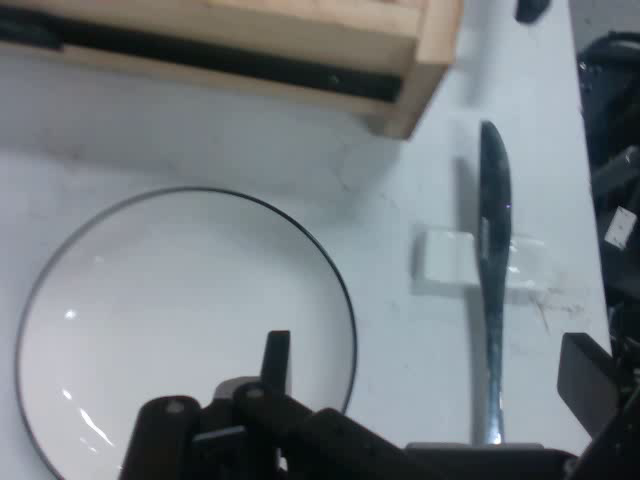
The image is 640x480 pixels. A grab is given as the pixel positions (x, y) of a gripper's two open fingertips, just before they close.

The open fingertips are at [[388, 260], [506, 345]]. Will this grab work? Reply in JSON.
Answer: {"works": false, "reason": "slips"}

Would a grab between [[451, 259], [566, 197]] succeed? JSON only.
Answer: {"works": false, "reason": "finger_hits_object"}

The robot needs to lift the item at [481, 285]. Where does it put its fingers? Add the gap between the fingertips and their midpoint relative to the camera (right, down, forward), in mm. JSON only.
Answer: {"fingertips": [[440, 200], [578, 278]], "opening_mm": 90, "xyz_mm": [109, 0, 354]}

